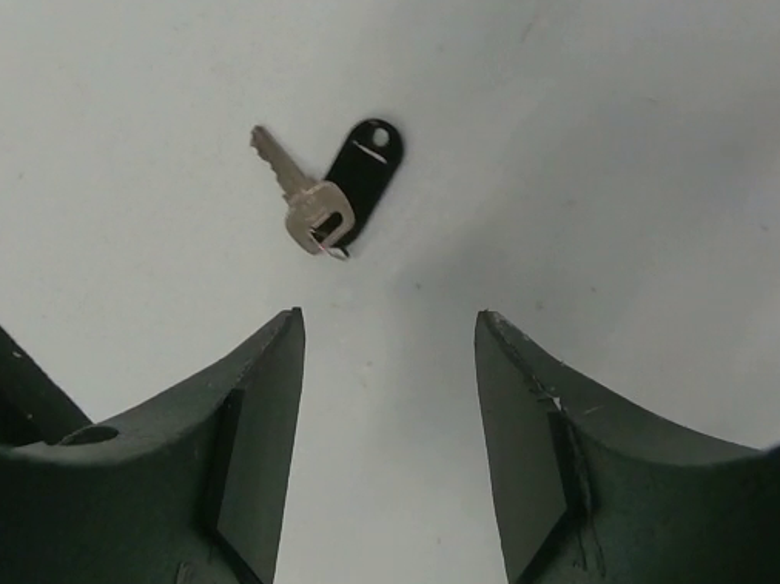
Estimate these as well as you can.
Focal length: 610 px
<question>Sideways distance, fingertips to the small silver key at (313, 199) in metres?</question>
<answer>Looks like 0.03 m to the left.</answer>
<question>0.051 m forward along the gripper axis — would that still leave it short of the small silver key at (313, 199)?</question>
<answer>yes</answer>
